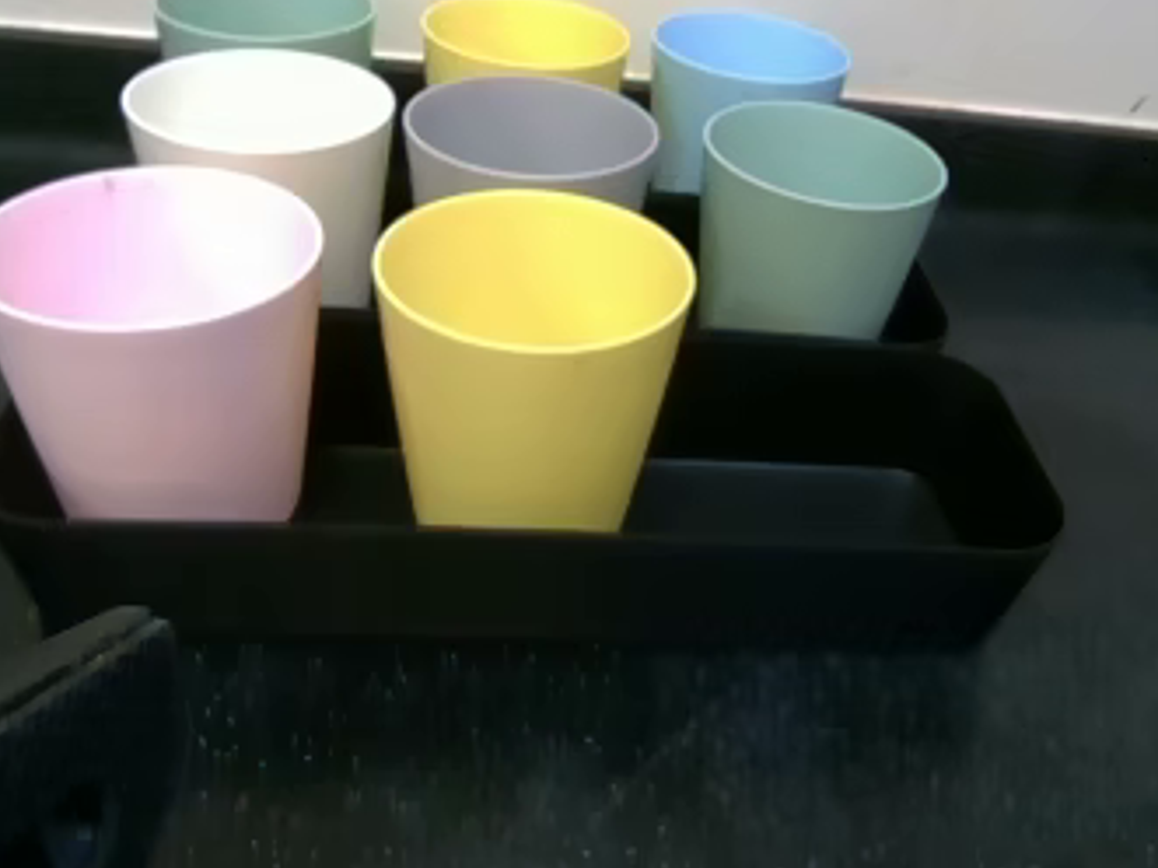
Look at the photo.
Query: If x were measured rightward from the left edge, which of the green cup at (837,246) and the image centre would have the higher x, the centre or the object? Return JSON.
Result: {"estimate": "the object"}
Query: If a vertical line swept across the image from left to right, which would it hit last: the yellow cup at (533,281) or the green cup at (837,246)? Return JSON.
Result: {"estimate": "the green cup"}
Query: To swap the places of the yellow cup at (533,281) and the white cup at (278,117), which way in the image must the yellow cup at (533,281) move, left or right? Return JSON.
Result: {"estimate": "left"}
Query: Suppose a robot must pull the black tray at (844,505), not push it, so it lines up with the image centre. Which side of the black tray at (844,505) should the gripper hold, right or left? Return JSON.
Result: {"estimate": "left"}
